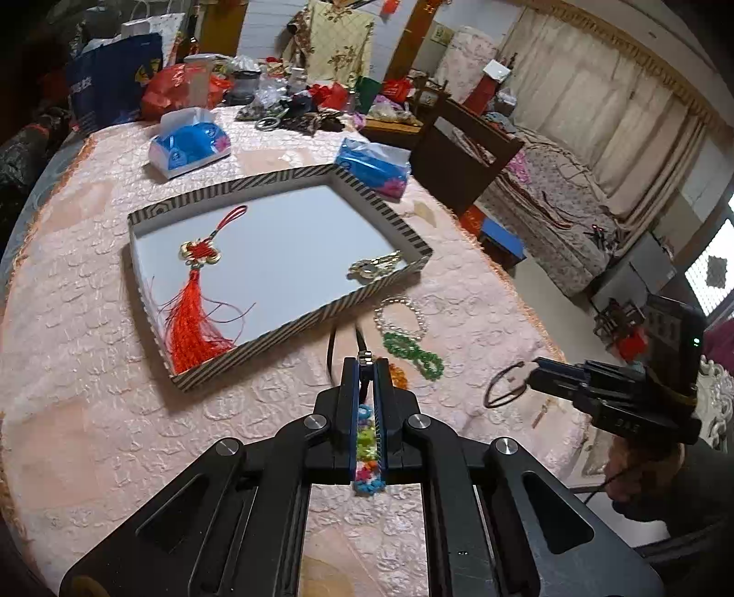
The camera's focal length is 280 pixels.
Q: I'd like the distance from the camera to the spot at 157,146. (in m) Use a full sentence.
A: From the lens, the spot at 157,146 is about 0.324 m away.
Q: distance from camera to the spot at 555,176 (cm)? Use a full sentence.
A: The spot at 555,176 appears at a camera distance of 224.9 cm.
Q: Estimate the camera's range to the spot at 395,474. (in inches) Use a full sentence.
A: The estimated depth of the spot at 395,474 from the camera is 2.6 in.
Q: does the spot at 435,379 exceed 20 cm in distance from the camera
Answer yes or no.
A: yes
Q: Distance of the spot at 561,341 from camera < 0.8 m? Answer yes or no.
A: no
